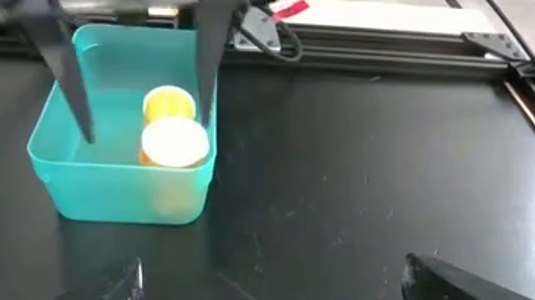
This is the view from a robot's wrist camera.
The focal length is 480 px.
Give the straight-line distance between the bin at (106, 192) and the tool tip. 24 cm
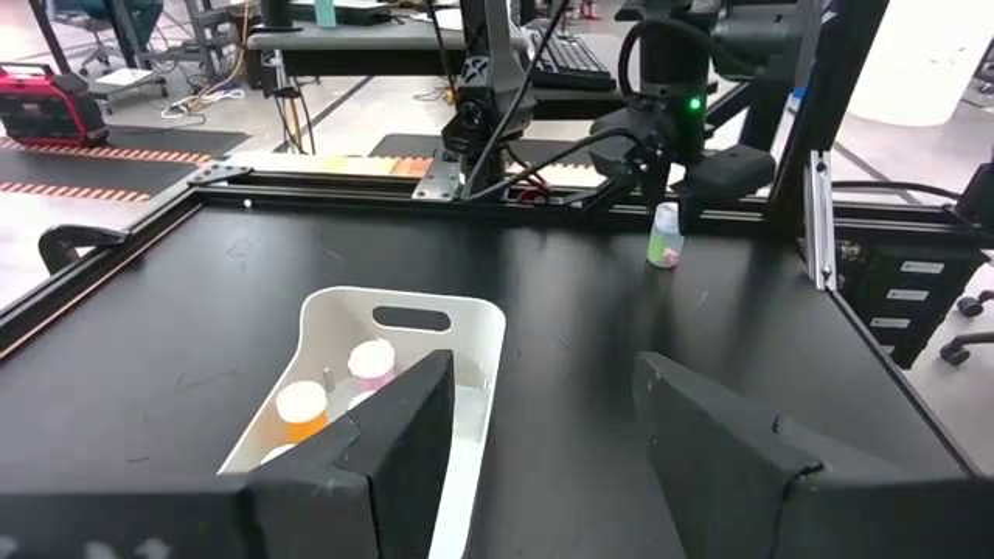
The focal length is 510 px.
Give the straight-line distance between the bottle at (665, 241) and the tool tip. 44 cm
